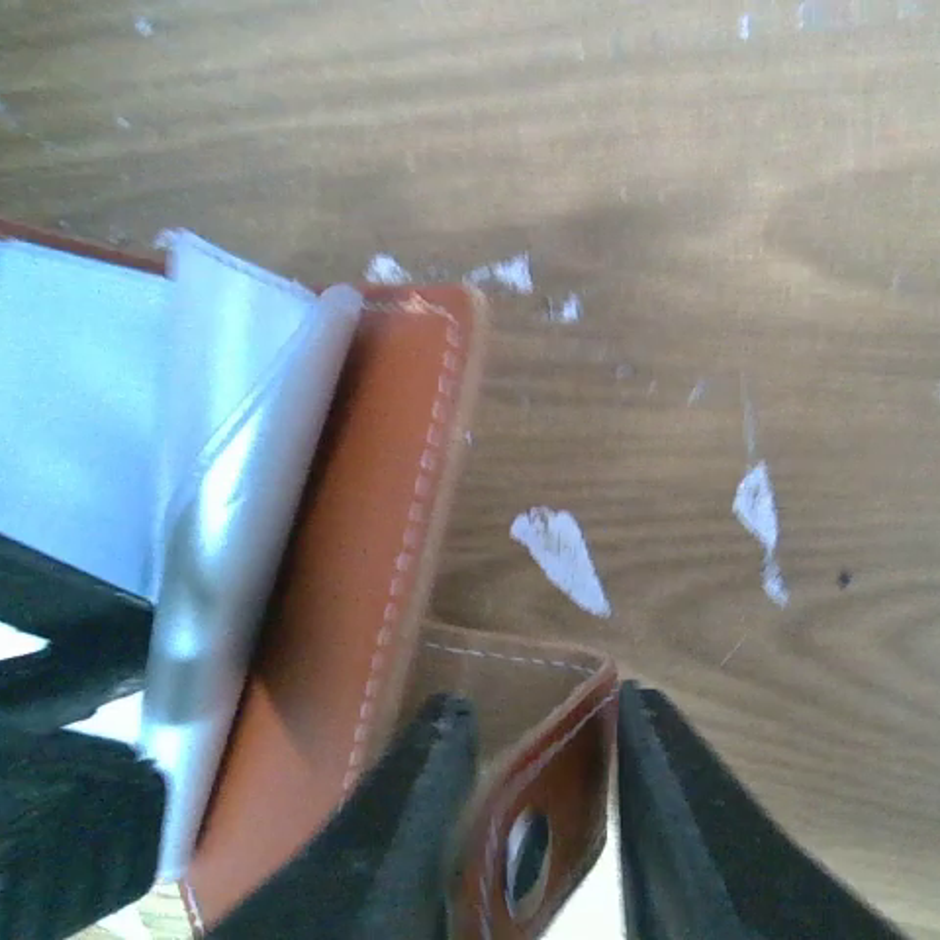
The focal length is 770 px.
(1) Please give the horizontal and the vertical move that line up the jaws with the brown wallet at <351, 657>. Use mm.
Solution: 25 left, 8 up
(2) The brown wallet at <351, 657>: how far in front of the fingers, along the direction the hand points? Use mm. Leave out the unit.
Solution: 5
